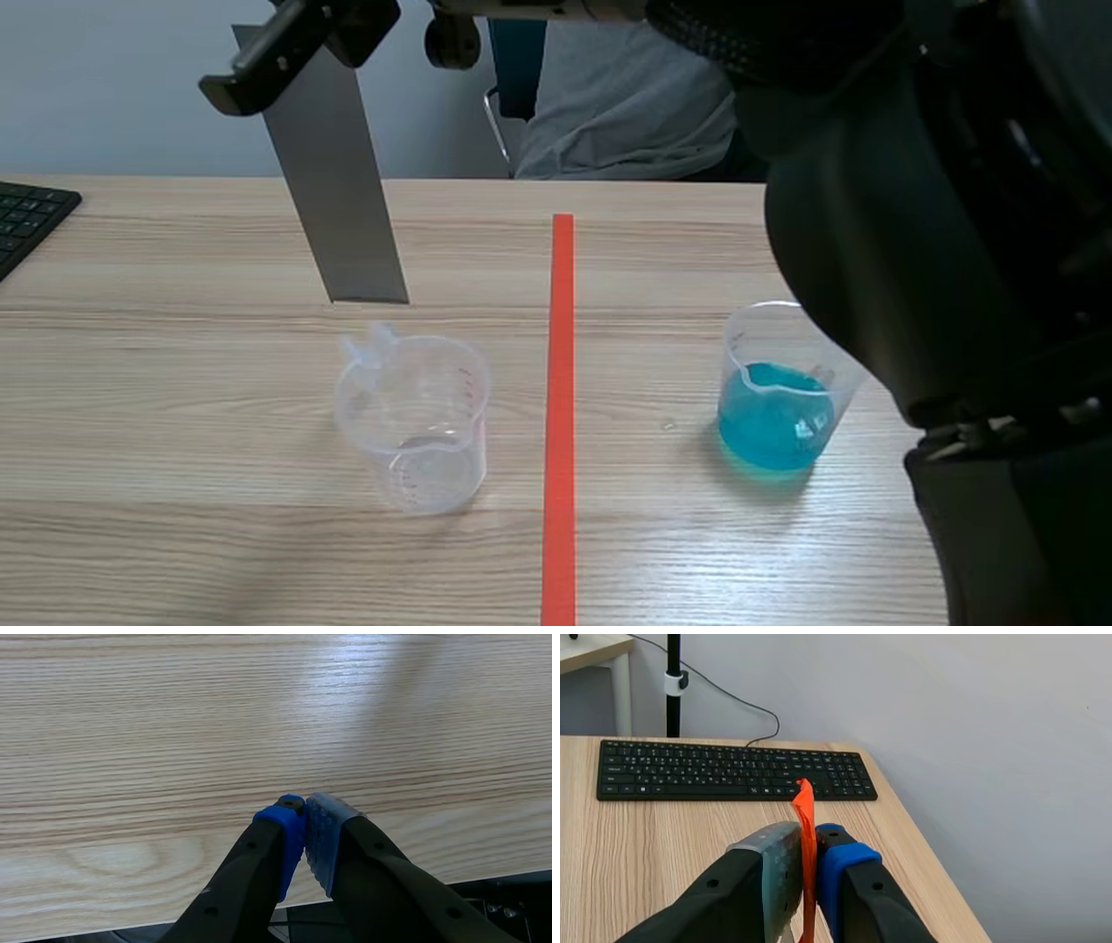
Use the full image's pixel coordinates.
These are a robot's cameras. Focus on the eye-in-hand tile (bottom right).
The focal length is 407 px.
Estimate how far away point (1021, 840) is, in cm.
78.2
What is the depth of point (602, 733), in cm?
97.3
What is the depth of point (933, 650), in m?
0.65
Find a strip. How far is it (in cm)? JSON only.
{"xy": [809, 862], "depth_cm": 12.0}
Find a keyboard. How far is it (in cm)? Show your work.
Pixel: (732, 769)
Endpoints: (597, 769), (867, 771)
Size in pixels = sqrt((867 - 597)^2 + (771 - 769)^2) = 270 px
Real size ≈ 40.6 cm
Distance from the camera = focal length * real size / size in pixels = 407 * 40.6 / 270 = 61.2 cm
